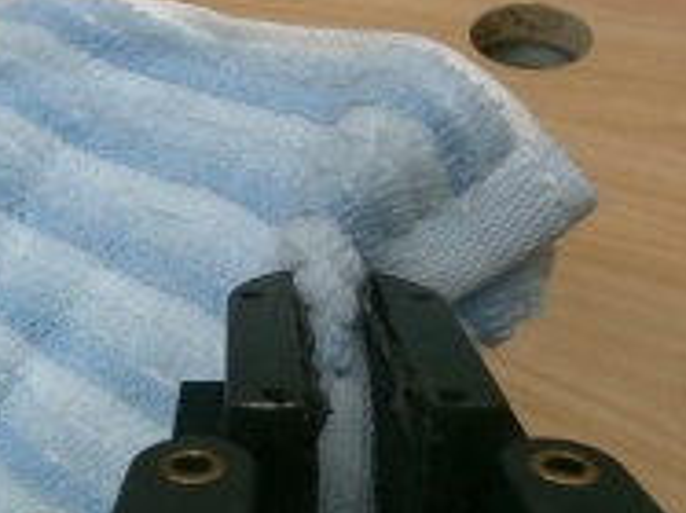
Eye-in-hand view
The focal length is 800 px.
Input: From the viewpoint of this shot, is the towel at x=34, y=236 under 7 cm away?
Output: No.
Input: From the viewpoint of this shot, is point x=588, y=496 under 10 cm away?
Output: Yes.
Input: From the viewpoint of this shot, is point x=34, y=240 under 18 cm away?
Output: Yes.
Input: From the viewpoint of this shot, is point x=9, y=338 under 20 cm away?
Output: Yes.
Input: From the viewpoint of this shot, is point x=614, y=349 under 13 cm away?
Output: No.
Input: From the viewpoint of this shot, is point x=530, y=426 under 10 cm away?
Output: No.
